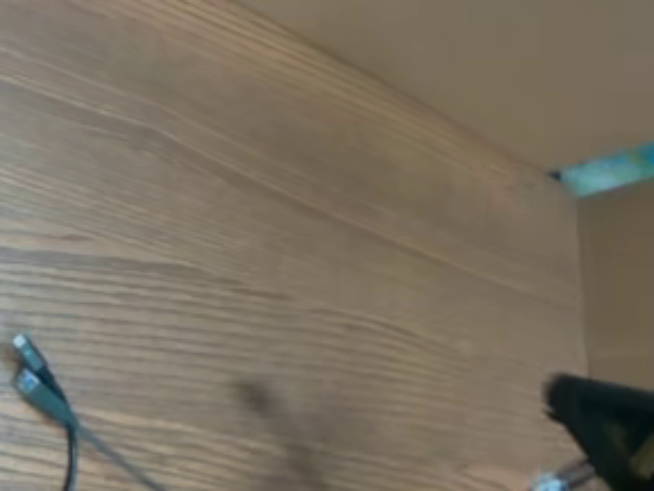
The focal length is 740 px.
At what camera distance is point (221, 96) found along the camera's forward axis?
0.628 metres

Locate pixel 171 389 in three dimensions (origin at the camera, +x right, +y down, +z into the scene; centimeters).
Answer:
(-11.4, 10.5, 52.7)

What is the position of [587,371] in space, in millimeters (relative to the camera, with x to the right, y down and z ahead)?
(310, 156, 973)

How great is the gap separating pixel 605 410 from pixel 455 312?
416mm

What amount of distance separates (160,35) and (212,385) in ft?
0.934

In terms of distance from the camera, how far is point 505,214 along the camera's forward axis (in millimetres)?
910

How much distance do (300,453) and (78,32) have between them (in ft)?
1.231

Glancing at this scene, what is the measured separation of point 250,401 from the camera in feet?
1.904

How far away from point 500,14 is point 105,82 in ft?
1.177

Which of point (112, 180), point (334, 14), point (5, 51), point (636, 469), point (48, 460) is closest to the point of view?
point (636, 469)

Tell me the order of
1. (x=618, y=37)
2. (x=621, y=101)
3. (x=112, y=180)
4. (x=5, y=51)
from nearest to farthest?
(x=5, y=51) → (x=112, y=180) → (x=618, y=37) → (x=621, y=101)

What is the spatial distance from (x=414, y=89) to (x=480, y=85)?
64 mm

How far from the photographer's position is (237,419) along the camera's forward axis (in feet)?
1.854

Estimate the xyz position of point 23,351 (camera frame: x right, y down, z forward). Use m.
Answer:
(-0.195, 0.068, 0.448)

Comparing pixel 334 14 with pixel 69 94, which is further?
pixel 334 14

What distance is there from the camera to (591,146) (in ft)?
3.046

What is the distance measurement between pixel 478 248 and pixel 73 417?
52.2 centimetres

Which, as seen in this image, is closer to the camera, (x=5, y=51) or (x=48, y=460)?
(x=48, y=460)

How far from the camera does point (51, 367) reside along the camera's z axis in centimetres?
46.3

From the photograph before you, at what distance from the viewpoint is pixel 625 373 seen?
94.6 cm

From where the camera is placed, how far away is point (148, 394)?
513 millimetres

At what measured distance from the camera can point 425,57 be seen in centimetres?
75.8

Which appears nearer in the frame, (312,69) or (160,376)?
(160,376)
